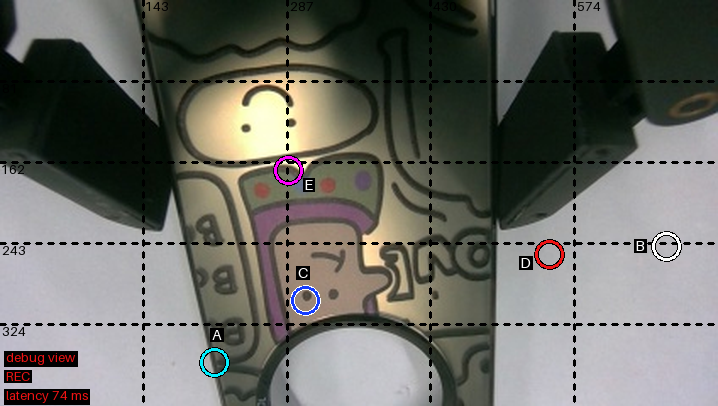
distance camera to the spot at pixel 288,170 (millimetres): 87
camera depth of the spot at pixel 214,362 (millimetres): 102
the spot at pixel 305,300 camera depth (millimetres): 96
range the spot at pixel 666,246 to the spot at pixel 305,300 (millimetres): 102
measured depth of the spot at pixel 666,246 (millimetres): 103
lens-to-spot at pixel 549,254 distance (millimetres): 104
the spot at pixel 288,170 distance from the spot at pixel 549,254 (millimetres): 76
